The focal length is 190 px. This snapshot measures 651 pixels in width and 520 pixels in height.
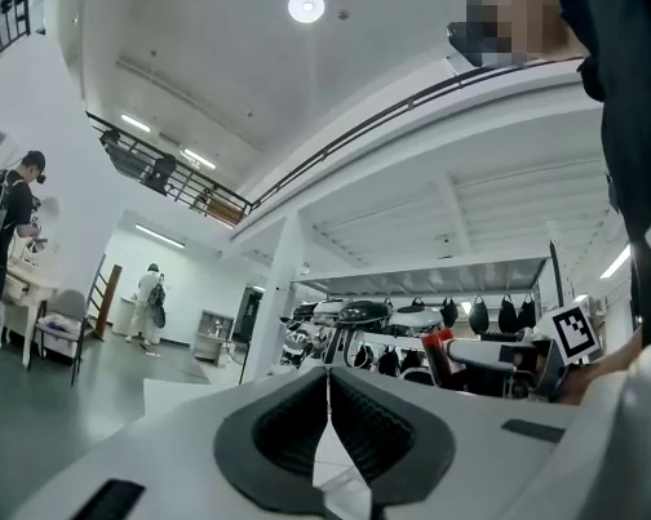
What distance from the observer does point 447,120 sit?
1134mm

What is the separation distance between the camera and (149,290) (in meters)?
3.026

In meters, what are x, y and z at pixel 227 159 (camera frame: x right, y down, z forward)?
(-3.240, -3.390, 5.790)

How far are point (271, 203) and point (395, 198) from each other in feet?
5.381

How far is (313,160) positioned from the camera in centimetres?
314.5

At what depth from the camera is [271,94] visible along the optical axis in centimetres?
366.5

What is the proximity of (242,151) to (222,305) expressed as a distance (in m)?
4.639

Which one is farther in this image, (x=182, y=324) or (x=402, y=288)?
(x=182, y=324)

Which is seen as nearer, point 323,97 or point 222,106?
point 323,97

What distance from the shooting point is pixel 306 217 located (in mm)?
2217

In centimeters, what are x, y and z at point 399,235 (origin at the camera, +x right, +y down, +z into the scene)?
(104.0, -35.3, 262.5)

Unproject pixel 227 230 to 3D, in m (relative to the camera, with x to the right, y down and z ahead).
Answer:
(-2.080, -0.652, 3.922)

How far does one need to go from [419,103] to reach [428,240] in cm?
174.5

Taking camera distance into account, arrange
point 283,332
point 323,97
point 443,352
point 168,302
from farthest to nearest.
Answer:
point 168,302, point 323,97, point 283,332, point 443,352

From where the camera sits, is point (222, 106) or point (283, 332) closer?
point (283, 332)

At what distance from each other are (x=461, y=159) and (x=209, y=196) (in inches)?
178.57

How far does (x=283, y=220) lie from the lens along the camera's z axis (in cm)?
242.1

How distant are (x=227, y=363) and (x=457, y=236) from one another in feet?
18.123

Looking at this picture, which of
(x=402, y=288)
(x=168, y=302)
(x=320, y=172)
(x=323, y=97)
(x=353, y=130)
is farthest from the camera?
(x=168, y=302)

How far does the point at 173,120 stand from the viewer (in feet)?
14.169

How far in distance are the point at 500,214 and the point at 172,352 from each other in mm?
5973

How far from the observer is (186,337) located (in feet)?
13.345

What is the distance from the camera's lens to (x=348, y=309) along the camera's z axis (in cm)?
122.3
